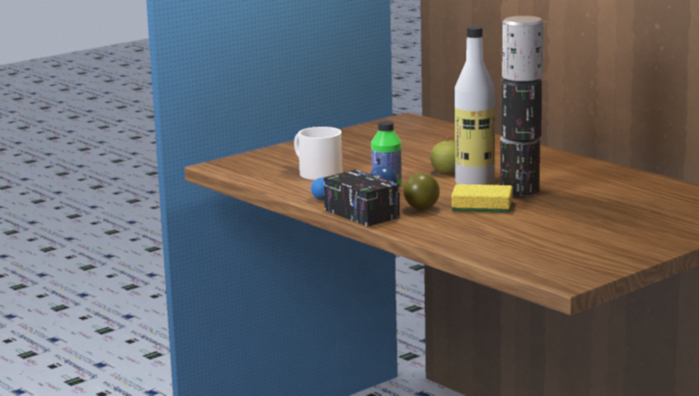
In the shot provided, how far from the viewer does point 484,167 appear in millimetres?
2945

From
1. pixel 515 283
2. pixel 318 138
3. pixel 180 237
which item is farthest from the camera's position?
pixel 180 237

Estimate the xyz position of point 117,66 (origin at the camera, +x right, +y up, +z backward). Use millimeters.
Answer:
(-1089, 617, -7256)

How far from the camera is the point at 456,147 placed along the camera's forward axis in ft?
9.71

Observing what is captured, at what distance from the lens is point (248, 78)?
3284 mm

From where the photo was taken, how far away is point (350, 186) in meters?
2.76

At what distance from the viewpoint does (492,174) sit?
116.65 inches

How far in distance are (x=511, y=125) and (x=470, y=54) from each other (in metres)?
0.17

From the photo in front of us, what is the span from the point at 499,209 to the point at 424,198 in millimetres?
138

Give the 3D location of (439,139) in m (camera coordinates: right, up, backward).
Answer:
(0.192, 0.125, -3.293)

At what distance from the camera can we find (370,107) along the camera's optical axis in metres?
3.53

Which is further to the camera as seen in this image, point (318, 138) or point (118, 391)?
point (118, 391)

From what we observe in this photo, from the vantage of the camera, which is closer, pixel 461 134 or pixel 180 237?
pixel 461 134

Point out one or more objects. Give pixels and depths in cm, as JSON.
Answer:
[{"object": "mug", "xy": [319, 152], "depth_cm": 301.2}, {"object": "sponge", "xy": [482, 198], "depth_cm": 279.7}]

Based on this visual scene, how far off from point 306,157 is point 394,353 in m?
0.88

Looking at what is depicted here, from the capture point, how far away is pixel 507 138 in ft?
9.35

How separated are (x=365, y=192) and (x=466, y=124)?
303mm

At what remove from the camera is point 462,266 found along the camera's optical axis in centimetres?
256.0
